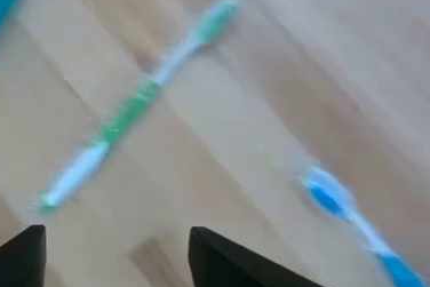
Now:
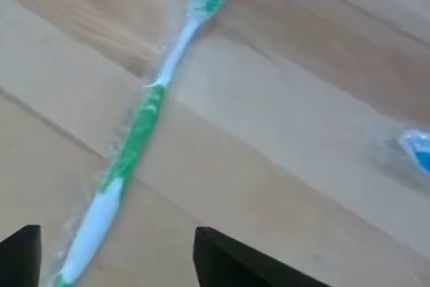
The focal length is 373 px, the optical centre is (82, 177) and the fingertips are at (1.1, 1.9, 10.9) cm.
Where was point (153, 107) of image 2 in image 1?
[146, 98]
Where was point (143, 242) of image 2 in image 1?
[111, 194]
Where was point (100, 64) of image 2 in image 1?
[117, 53]
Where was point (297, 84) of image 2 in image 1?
[253, 110]
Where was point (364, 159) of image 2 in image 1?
[280, 180]
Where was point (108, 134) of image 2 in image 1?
[107, 107]
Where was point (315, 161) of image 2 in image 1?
[246, 171]
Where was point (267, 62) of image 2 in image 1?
[237, 86]
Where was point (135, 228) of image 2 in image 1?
[108, 182]
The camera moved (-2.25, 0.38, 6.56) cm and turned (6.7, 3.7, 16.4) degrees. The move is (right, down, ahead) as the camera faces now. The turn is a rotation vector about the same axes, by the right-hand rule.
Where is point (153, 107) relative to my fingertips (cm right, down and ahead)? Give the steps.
In image 1: (146, 98)
Lens distortion: small
Without the rotation = (146, 98) rotated by (-6.7, -3.7, -16.4) degrees = (103, 132)
Disparity in x = 103 − 153 = -50 px
Pixels from centre = 103 − 82 = 21 px
Depth = (focal length × move right − pixels from centre × move ahead) / disparity = (373 × (-2.25) − 21 × 6.56) / (-50) = (-839.25 − 137.76) / (-50) = -977.01 / (-50) = 19.5 cm
Right of the camera = (x − centre x) × depth / focal length = (153 − 82) × 19.5 / 373 = 3.7 cm
Down from the camera = (y − centre y) × depth / focal length = (107 − 177) × 19.5 / 373 = -3.7 cm
Offset = (right, down, depth) − fingertips = (3.7, -3.7, 19.5) − (1.1, 1.9, 10.9) = (2.6, -5.6, 8.6) cm
Between the fingers? no
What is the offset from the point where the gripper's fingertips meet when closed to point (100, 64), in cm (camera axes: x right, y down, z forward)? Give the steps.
In image 1: (117, 53)
Lens distortion: small
Without the rotation = (117, 53) rotated by (-6.7, -3.7, -16.4) degrees = (63, 98)
Disparity in x = 63 − 100 = -37 px
Pixels from centre = 63 − 82 = -19 px
Depth = (focal length × move right − pixels from centre × move ahead) / disparity = (373 × (-2.25) − (-19) × 6.56) / (-37) = (-839.25 − (-124.64)) / (-37) = -714.61 / (-37) = 19.3 cm
Right of the camera = (x − centre x) × depth / focal length = (100 − 82) × 19.3 / 373 = 0.9 cm
Down from the camera = (y − centre y) × depth / focal length = (64 − 177) × 19.3 / 373 = -5.8 cm
Offset = (right, down, depth) − fingertips = (0.9, -5.8, 19.3) − (1.1, 1.9, 10.9) = (-0.2, -7.7, 8.4) cm
Between the fingers? no
